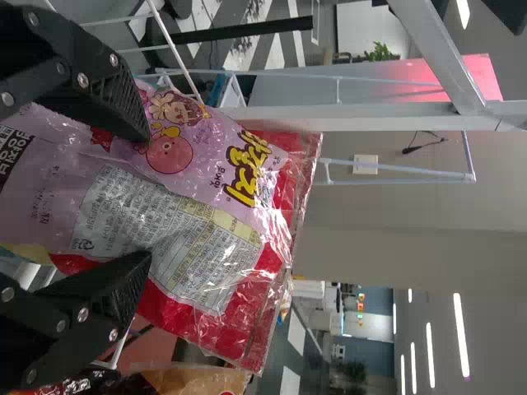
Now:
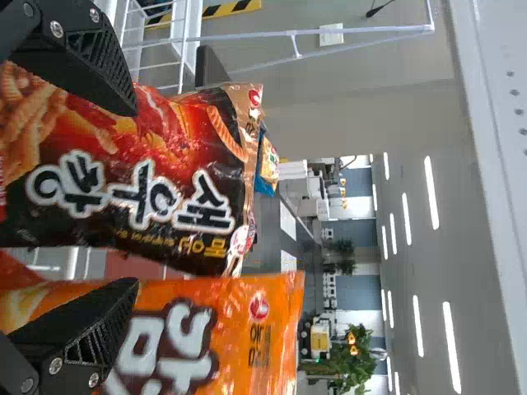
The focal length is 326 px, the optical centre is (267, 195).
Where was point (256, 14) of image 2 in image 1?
hidden
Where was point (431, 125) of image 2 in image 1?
[467, 271]
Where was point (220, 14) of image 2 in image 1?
hidden
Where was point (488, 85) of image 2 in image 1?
out of view
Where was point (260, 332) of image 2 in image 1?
out of view
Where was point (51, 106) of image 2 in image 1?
out of view
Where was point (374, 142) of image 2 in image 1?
[401, 277]
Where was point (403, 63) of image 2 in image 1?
[441, 206]
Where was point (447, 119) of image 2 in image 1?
[487, 269]
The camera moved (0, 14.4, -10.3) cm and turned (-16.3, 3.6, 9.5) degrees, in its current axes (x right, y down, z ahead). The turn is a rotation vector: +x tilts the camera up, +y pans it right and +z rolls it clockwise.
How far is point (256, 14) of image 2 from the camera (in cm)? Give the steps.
In image 1: hidden, so can't triangulate
Estimated depth ≈ 179.6 cm
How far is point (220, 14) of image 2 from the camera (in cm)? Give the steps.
In image 1: hidden, so can't triangulate
Estimated depth ≈ 185.9 cm
